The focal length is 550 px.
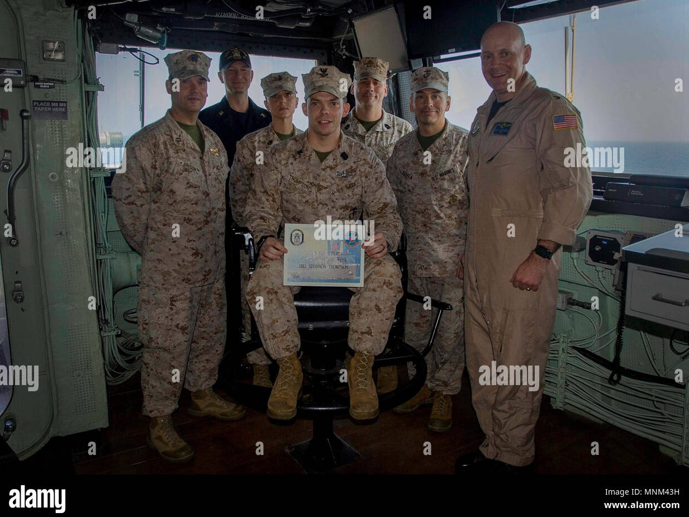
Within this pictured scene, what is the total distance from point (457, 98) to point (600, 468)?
2.51 meters

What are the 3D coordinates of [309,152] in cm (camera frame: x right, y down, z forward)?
(-15, -46, 238)

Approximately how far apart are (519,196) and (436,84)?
81 cm

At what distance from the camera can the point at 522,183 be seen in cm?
220

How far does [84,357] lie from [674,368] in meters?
2.84

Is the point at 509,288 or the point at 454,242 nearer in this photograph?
the point at 509,288

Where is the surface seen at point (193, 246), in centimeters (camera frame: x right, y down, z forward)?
(-72, -6, 260)

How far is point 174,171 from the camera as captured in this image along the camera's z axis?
2.52m

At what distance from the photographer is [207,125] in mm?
3460

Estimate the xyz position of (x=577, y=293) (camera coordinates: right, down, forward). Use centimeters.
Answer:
(128, 19, 301)

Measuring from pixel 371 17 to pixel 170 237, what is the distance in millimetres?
2372

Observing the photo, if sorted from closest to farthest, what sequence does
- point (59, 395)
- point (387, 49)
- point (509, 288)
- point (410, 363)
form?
point (509, 288)
point (59, 395)
point (410, 363)
point (387, 49)

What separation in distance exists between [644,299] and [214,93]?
3209mm

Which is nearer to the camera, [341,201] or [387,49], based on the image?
[341,201]

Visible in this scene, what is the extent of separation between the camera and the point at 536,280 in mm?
2141

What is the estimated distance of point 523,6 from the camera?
311 centimetres

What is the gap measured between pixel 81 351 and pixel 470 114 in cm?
284

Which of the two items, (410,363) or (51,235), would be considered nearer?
(51,235)

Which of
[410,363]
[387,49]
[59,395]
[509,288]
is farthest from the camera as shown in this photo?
[387,49]

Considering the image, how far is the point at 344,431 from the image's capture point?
2.80m

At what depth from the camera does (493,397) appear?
7.94 feet

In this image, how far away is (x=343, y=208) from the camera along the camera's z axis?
2.38 m

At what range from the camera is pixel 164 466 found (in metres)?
2.53
